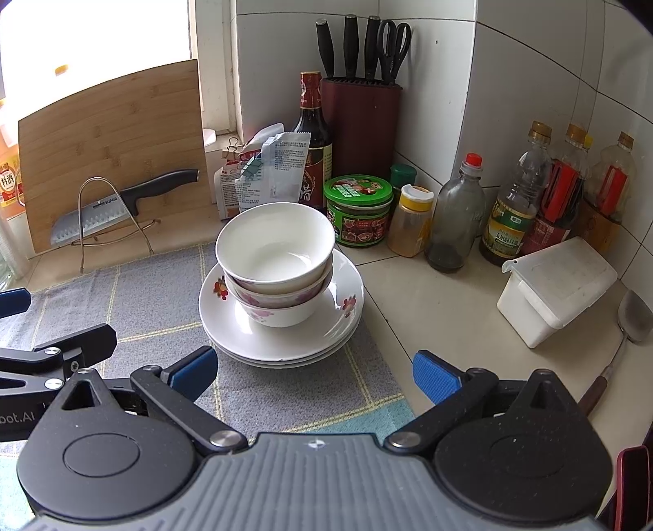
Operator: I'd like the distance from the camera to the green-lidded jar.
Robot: Approximately 0.41m.
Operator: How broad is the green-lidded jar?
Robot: About 0.09m.
